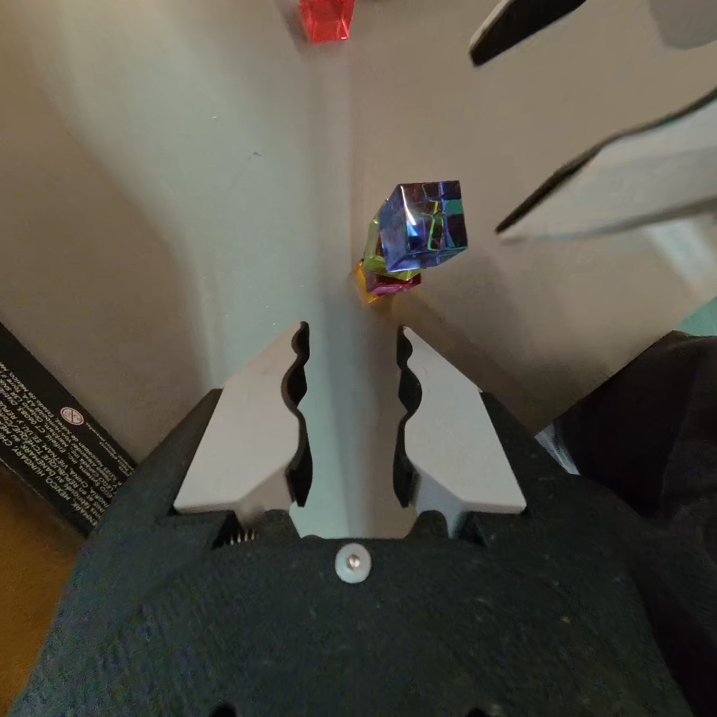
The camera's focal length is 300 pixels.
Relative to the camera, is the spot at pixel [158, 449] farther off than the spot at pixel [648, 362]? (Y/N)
N
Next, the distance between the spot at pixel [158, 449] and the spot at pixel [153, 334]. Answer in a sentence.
The distance from the spot at pixel [158, 449] to the spot at pixel [153, 334] is 0.126 metres.
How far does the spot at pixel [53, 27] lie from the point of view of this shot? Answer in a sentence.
The photo places the spot at pixel [53, 27] at a depth of 0.158 metres.
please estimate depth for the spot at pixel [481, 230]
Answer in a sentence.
The z-distance from the camera to the spot at pixel [481, 230] is 0.219 metres.
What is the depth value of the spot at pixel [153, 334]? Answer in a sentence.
The estimated depth of the spot at pixel [153, 334] from the camera is 0.174 metres.
